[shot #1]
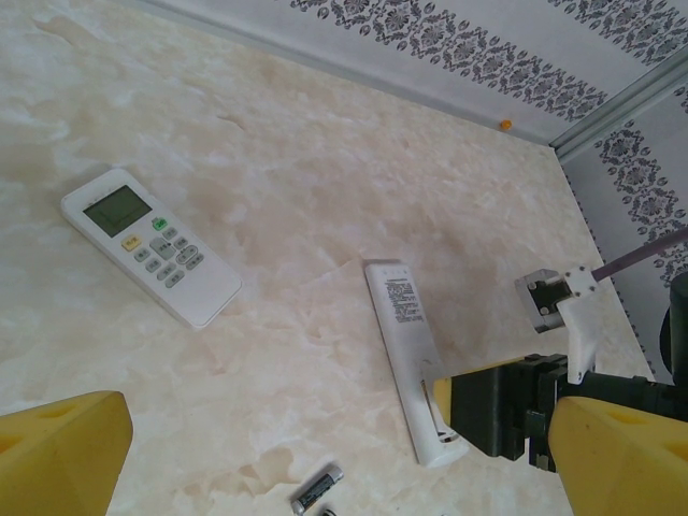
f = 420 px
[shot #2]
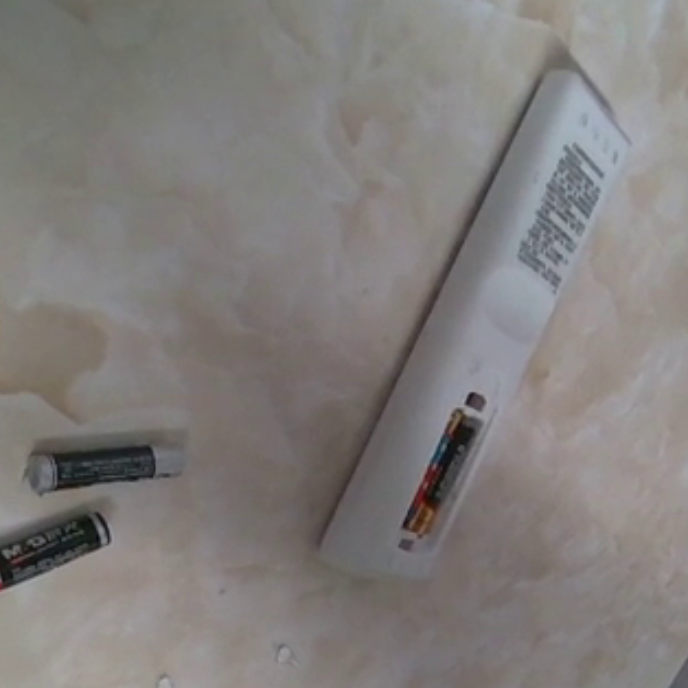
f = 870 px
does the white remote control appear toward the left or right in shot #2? right
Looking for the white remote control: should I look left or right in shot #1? left
